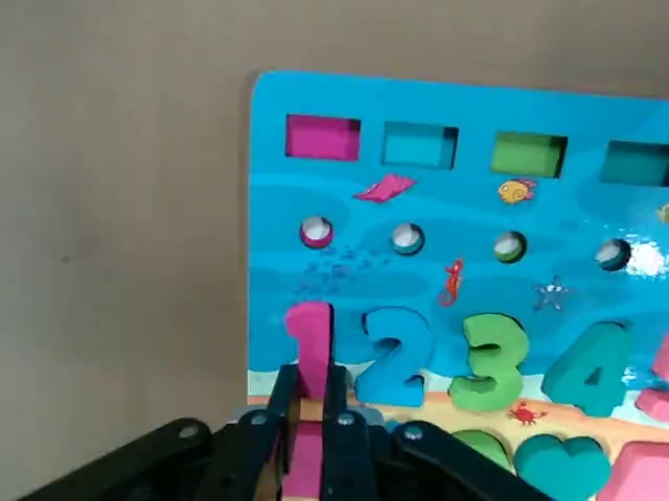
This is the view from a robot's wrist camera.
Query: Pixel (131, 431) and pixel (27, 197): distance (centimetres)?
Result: 11 cm.
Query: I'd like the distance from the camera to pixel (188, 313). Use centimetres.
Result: 16 cm.
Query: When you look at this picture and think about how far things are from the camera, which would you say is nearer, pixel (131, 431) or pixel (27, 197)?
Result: Pixel (27, 197).
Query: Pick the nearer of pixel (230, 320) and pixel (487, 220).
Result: Pixel (487, 220).
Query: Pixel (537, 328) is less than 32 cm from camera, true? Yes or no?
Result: Yes.
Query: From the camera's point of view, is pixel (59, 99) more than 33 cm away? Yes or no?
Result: No.
